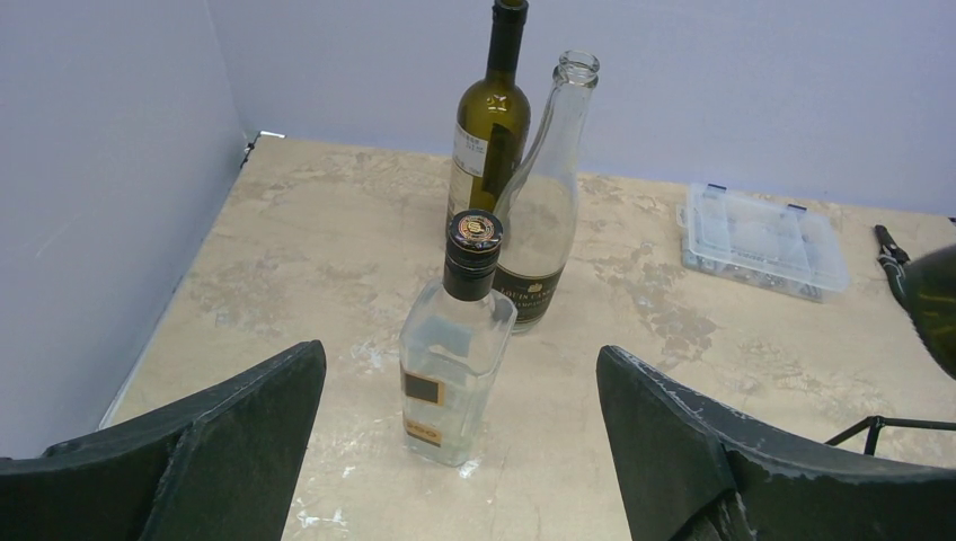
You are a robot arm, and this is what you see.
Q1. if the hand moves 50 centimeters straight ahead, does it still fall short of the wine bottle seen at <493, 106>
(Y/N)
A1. N

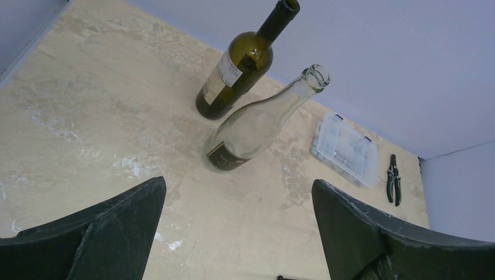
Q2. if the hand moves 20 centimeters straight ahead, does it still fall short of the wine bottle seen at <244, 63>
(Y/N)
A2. Y

